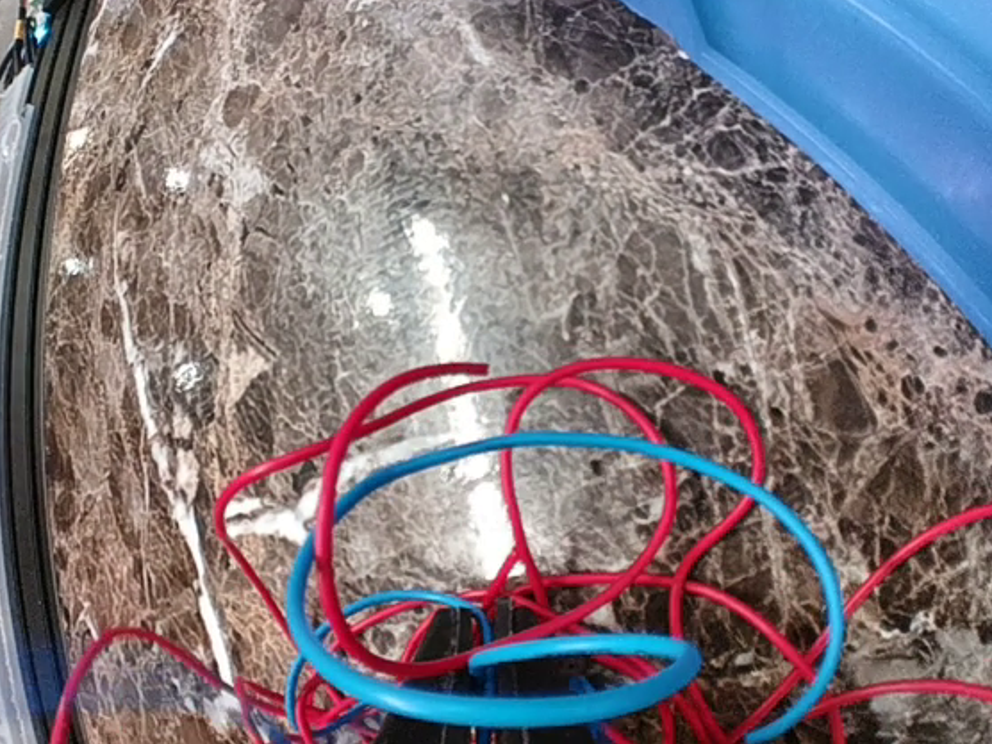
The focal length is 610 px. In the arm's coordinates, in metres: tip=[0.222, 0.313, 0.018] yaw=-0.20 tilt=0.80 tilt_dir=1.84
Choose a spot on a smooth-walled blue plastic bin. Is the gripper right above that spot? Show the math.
Smooth-walled blue plastic bin: pixel (887, 24)
Spot straight below the gripper: (504, 620)
Error right in the picture ≈ 0.063 m
Error up in the picture ≈ 0.063 m
Picture right, in the arm's axes = (cos(yaw), sin(yaw)) = (cos(-0.20), sin(-0.20)) = (0.980, -0.199)
Picture up, in the arm's axes = (-sin(yaw), cos(yaw)) = (0.199, 0.980)
Move = error right * picture right + error up * picture up = 0.063 * (0.980, -0.199) + 0.063 * (0.199, 0.980) = (0.074, 0.049) m
Goal = tip + move = (0.222, 0.313) + (0.074, 0.049) = (0.296, 0.362) m
Length of the move = sqrt(0.074^2 + 0.049^2) = 0.089 m
Lined up (within 0.02 m)? 0.089 >= 0.02, so no
